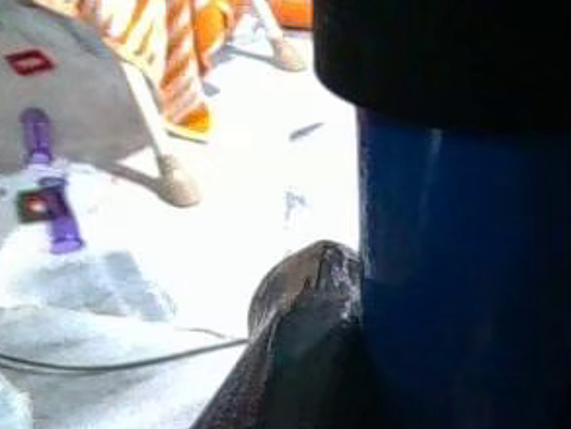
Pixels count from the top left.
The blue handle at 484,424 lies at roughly 2.6in from the camera.
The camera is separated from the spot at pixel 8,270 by 47.6in.
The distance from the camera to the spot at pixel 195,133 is 58.3in.
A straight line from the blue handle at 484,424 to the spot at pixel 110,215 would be 50.6in long.
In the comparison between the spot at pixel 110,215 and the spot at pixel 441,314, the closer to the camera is the spot at pixel 441,314.
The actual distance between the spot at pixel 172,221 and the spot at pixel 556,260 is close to 50.0in.
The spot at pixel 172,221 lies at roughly 51.7in from the camera.
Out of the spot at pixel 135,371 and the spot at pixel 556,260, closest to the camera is the spot at pixel 556,260.
